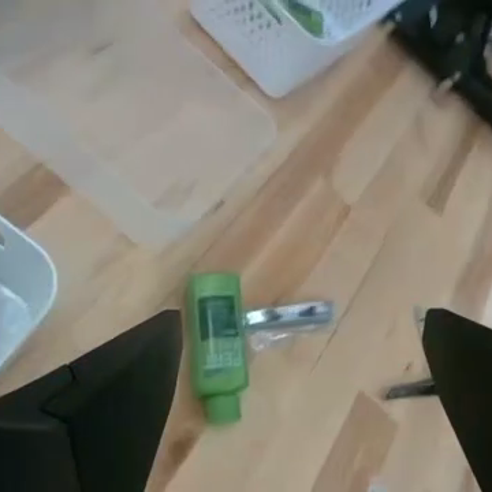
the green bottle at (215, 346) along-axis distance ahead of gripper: 0.152 m
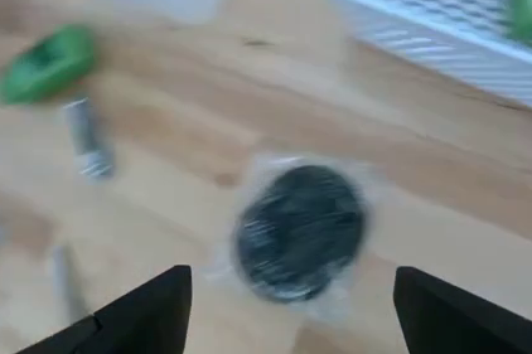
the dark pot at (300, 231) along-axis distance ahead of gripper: 0.158 m
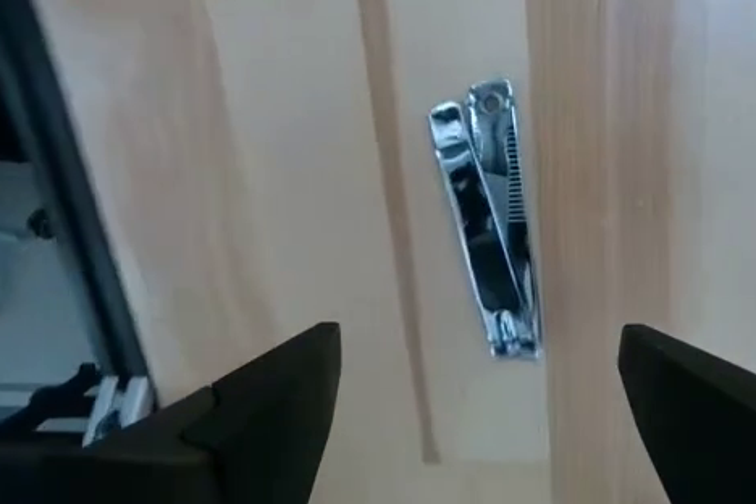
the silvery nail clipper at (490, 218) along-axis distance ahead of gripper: 0.050 m
